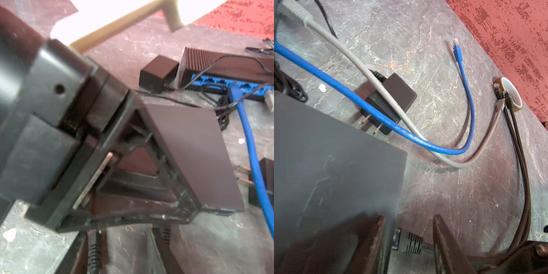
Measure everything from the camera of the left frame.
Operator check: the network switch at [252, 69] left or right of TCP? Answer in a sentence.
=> The side of the gripper that the network switch at [252, 69] is on is the right.
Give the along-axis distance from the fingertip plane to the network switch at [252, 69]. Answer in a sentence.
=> To be level with the network switch at [252, 69], the gripper must still advance 18.4 centimeters.
